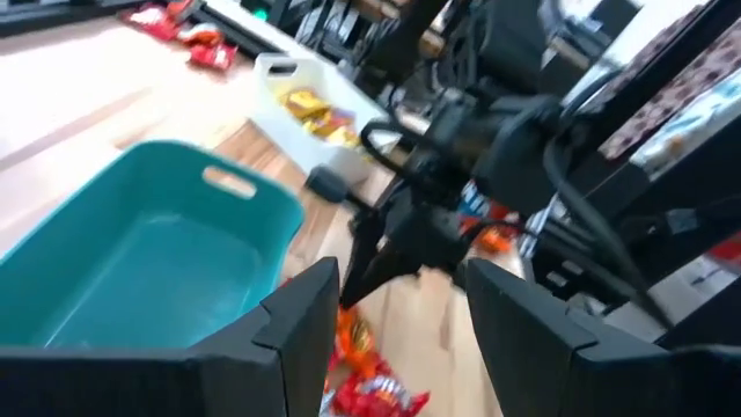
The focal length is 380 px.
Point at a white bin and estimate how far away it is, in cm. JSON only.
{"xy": [315, 74], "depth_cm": 58.5}
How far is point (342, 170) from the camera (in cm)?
47.7
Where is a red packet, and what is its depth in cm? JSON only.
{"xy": [212, 57], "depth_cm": 56.5}
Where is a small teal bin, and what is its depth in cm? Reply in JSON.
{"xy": [151, 261], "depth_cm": 31.2}
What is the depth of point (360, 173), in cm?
51.3
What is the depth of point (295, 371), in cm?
6.4
